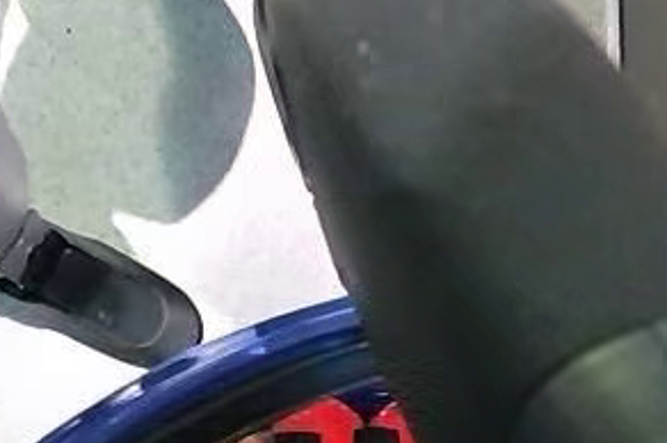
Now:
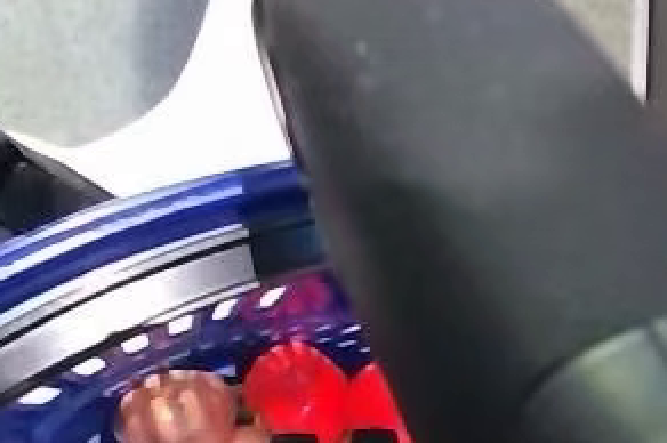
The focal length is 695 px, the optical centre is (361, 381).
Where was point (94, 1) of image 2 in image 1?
[120, 95]
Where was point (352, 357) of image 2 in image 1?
[368, 402]
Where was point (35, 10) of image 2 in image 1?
[68, 107]
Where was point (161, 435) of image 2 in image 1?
out of view
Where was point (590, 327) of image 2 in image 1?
on the gripper
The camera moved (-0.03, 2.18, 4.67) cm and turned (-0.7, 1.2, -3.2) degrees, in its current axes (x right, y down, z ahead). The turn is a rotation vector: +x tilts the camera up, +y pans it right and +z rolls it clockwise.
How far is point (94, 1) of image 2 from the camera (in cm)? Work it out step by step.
In image 1: (120, 95)
Lens distortion: small
Without the rotation = (120, 95) rotated by (0.7, -1.2, 3.2) degrees = (119, 69)
Shift in y = 69 − 1 = 68 px
Pixels from centre = 69 − 381 = -312 px
Depth = (focal length × move down − pixels from centre × move ahead) ÷ shift = (695 × 2.18 − (-312) × 4.67) ÷ 68 = (1515.1 − (-1457.04)) ÷ 68 = 2972.14 ÷ 68 = 43.7 cm
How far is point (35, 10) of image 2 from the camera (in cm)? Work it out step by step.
In image 1: (68, 107)
Lens distortion: small
Without the rotation = (68, 107) rotated by (0.7, -1.2, 3.2) degrees = (65, 78)
Shift in y = 78 − 10 = 68 px
Pixels from centre = 78 − 381 = -303 px
Depth = (focal length × move down − pixels from centre × move ahead) ÷ shift = (695 × 2.18 − (-303) × 4.67) ÷ 68 = (1515.1 − (-1415.01)) ÷ 68 = 2930.11 ÷ 68 = 43.1 cm
